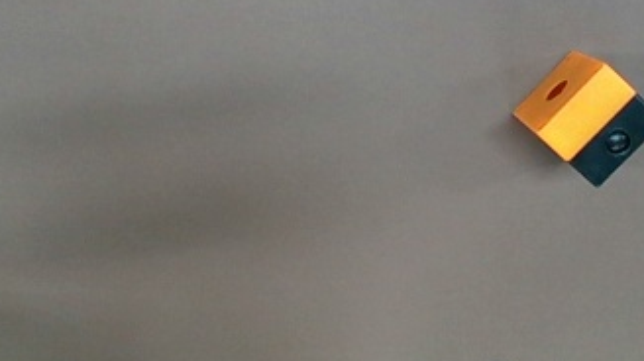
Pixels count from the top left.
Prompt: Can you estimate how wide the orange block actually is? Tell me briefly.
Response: Looks like 2.8 in.

